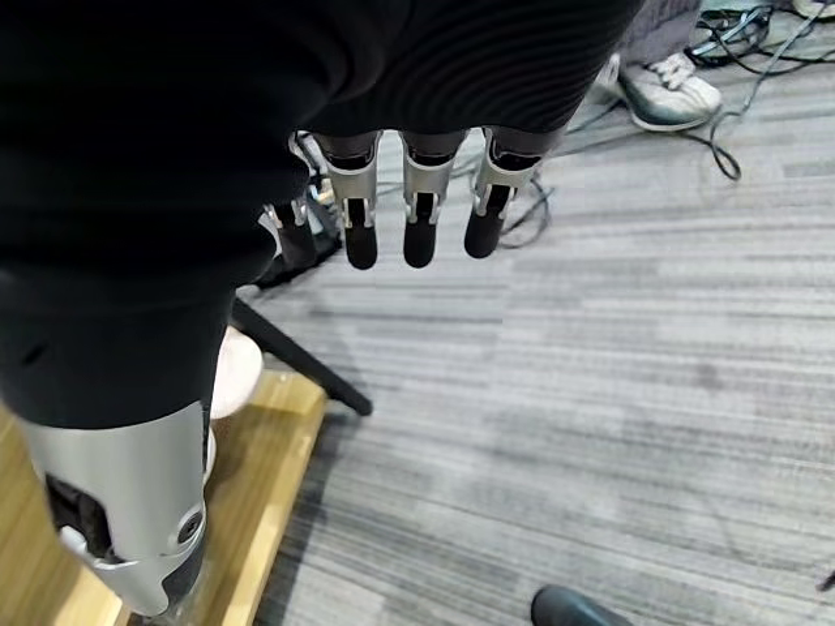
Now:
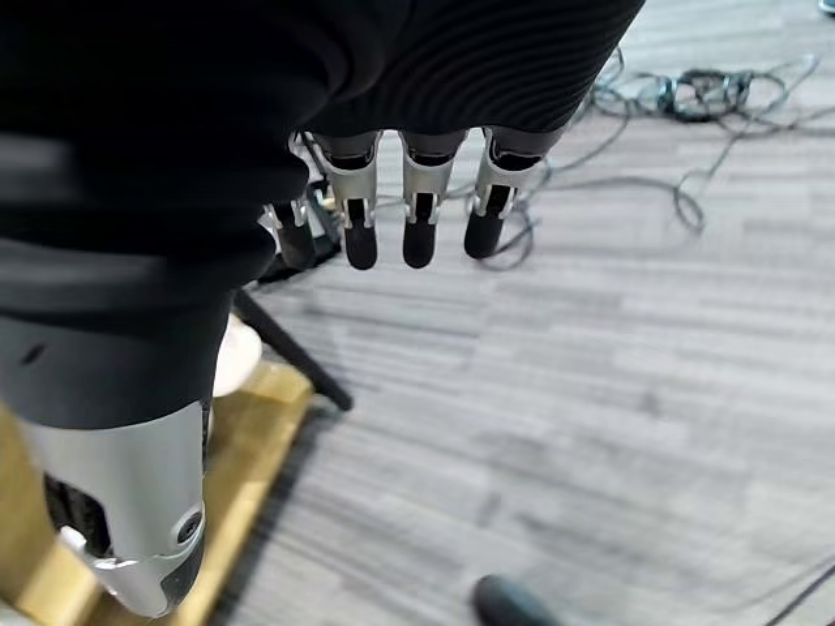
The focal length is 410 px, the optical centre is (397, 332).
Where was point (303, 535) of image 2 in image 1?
[336, 554]
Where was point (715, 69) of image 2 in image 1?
[729, 9]
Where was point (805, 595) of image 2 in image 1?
out of view
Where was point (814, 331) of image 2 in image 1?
out of view
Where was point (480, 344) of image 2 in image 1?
[504, 330]
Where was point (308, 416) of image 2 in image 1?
[325, 425]
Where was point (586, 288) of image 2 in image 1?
[616, 256]
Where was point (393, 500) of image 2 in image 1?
[429, 508]
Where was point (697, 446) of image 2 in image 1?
[766, 419]
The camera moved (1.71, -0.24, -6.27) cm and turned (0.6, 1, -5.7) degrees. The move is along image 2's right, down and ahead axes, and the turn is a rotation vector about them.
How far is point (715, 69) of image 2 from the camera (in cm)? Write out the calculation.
In image 1: (729, 9)
Lens distortion: small
Without the rotation = (729, 9) rotated by (-0.6, -1, 5.7) degrees = (744, 54)
Disparity in x = 744 - 715 = 29 px
Pixels from centre = 744 - 397 = 347 px
Depth = (focal length * move right - pixels from centre * move ahead) / disparity = (410 * 1.71 - 347 * (-6.27)) / 29 = (701.1 - (-2175.69)) / 29 = 2876.79 / 29 = 99.2 cm
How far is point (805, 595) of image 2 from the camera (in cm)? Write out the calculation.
In image 1: out of view, so can't triangulate
Depth by eye ≈ 46.8 cm
